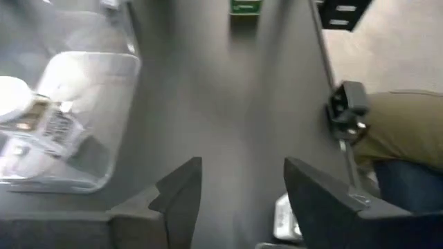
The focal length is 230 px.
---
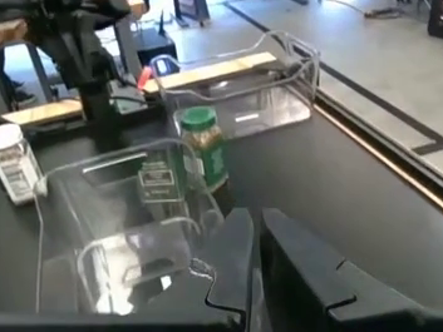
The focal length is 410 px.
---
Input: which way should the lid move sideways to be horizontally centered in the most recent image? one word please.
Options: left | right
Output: right
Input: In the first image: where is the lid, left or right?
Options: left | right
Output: left
